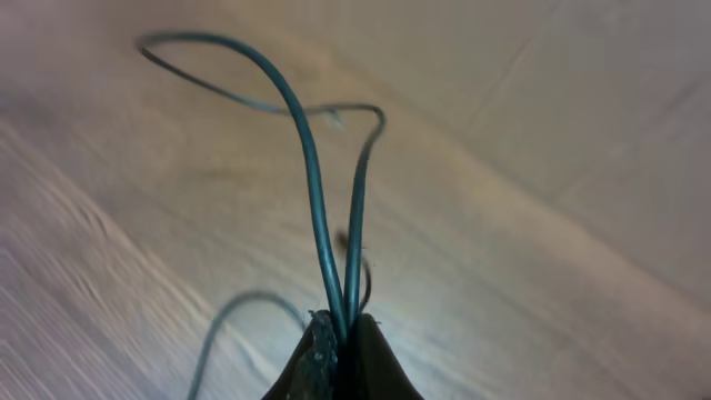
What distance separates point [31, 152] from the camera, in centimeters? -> Point [31, 152] sits about 38.4 centimeters away.
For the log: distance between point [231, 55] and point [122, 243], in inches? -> That's roughly 11.7 inches.
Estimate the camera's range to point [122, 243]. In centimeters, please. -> About 35.4 centimeters from the camera.
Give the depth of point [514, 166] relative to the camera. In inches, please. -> Approximately 19.4 inches.
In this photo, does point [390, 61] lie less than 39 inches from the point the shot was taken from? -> Yes
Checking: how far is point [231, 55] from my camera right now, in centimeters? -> Somewhere near 50.9 centimeters.
